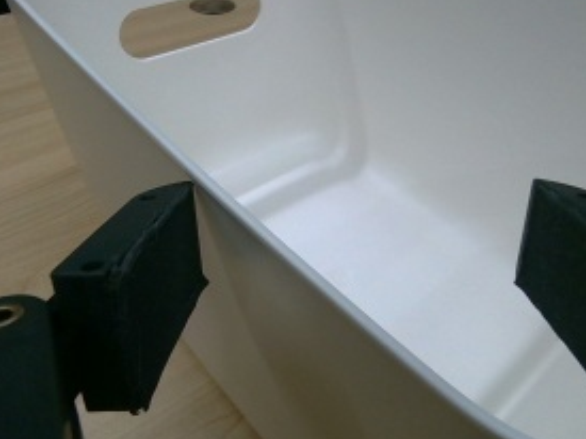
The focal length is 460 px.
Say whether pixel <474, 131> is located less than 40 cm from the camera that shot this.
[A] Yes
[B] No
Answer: [A]
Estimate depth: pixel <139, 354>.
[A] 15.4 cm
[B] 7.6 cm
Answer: [B]
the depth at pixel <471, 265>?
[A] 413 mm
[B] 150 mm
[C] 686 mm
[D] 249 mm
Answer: [D]
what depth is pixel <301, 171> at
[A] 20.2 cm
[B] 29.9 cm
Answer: [B]
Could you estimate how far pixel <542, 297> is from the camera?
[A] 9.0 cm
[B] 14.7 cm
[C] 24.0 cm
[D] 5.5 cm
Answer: [A]
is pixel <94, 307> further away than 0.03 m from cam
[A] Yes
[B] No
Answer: [A]
